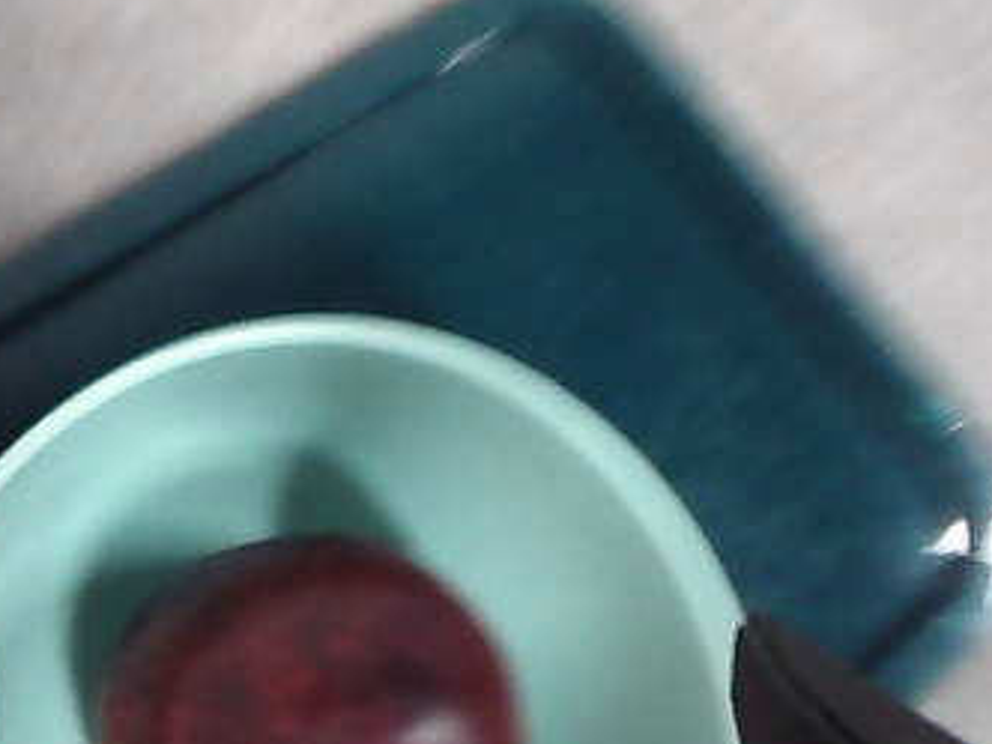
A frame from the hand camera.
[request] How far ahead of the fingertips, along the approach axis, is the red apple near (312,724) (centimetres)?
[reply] The gripper's remaining advance to be level with the red apple near (312,724) is 5.7cm.
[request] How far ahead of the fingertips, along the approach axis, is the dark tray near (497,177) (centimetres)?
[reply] The gripper's remaining advance to be level with the dark tray near (497,177) is 16.5cm.
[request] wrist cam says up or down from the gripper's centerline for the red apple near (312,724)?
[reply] To point straight at the red apple near (312,724), the robot's hand shifts in its camera picture down.
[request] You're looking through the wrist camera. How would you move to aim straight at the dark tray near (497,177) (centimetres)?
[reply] Before approaching the dark tray near (497,177), the arm must first move 2.6cm to the right and 0.5cm up.
